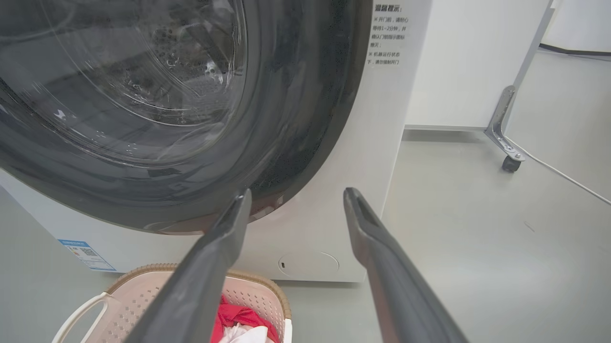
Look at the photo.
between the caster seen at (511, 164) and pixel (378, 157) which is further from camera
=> The caster seen at (511, 164)
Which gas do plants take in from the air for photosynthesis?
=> Carbon dioxide
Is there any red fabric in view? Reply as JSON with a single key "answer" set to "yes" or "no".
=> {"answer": "yes"}
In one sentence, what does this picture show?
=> It shows two gripper fingers in front of a white front-loading washing machine, with a pink laundry basket on the floor below.
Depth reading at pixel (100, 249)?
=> 42.7 centimeters
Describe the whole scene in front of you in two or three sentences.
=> A white front-loading washing machine with a large dark round door stands on a grey floor. Below it, a pink plastic basket holds red and white fabric, and my two grey gripper fingers reach in from the bottom. To the right, there is a white panel on a metal foot with a black wheel, and a white cable runs across the floor.
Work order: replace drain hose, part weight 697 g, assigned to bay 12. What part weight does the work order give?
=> 697 g
